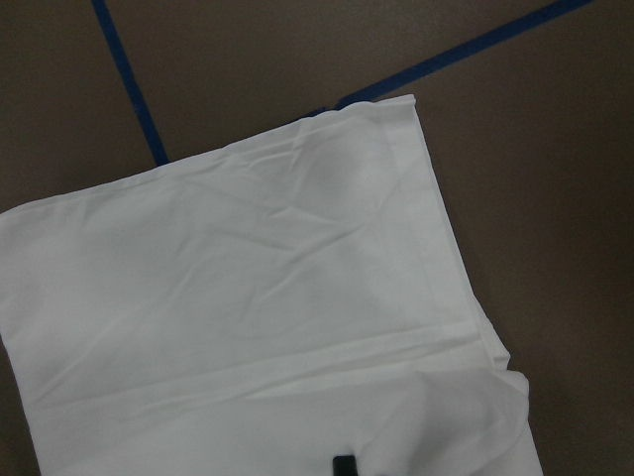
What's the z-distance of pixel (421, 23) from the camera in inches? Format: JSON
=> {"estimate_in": 12.5}
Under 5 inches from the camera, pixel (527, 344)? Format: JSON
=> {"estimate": false}
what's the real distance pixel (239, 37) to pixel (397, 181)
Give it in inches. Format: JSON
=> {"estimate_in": 6.1}
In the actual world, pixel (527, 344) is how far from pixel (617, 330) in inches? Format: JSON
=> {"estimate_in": 2.2}
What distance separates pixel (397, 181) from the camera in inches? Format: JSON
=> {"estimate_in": 12.2}
